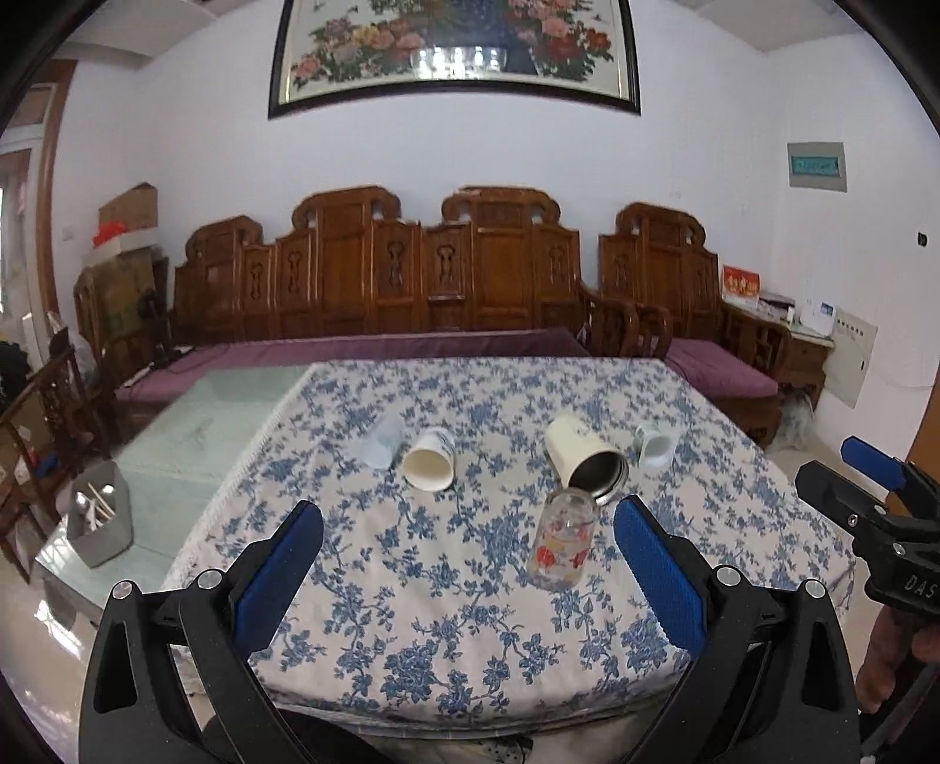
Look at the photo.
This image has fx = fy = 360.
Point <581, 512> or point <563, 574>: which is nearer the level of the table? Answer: point <563, 574>
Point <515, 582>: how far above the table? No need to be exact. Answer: 0 centimeters
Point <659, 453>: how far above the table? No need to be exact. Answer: 2 centimeters
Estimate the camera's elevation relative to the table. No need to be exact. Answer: 34 centimeters
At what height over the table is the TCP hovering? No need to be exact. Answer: 25 centimeters
